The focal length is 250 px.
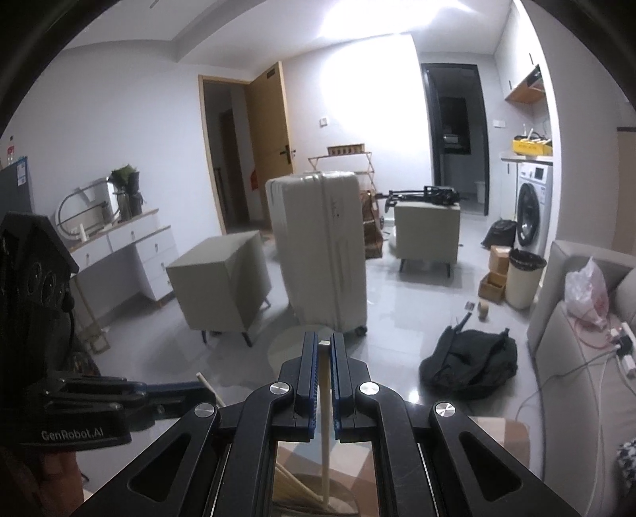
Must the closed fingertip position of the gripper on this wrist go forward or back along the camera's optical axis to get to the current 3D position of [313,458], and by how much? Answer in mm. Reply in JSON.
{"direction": "forward", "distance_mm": 216}

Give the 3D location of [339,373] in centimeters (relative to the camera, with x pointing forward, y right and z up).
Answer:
(8.9, 0.6, -3.7)

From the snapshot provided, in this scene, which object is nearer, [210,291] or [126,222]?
[210,291]

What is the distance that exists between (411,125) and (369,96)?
0.56 m

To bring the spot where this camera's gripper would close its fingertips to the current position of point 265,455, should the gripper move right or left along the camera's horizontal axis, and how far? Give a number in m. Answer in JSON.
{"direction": "left", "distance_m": 0.017}

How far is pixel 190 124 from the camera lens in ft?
6.00

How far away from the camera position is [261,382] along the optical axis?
925 mm

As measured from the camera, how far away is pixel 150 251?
1414 millimetres

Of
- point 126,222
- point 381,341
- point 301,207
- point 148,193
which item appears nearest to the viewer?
point 301,207

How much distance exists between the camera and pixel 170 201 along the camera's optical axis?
1.83 metres

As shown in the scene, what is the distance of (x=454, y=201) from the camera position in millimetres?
1348

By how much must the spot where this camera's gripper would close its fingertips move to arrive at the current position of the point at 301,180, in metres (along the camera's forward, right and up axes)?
(0.634, -0.078, 0.353)

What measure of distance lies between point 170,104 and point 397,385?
2.77m

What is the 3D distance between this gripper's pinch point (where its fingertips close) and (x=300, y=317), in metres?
0.98

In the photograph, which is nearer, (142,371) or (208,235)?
(142,371)

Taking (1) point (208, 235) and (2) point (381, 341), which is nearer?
(2) point (381, 341)

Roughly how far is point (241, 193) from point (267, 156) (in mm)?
1110

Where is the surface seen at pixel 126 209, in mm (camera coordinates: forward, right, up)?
(1235, -1376, 464)

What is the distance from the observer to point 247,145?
287.9cm

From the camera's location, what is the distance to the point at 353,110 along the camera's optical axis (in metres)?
2.22

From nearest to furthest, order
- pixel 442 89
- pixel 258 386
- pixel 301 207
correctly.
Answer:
pixel 301 207 → pixel 258 386 → pixel 442 89

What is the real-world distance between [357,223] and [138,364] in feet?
4.48

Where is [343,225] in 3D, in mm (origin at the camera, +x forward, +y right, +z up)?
(859, 65, 182)

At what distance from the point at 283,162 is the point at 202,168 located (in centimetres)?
88.3

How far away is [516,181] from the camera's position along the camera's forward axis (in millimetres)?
1737

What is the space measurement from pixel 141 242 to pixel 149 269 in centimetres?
20.7

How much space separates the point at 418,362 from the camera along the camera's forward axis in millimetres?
935
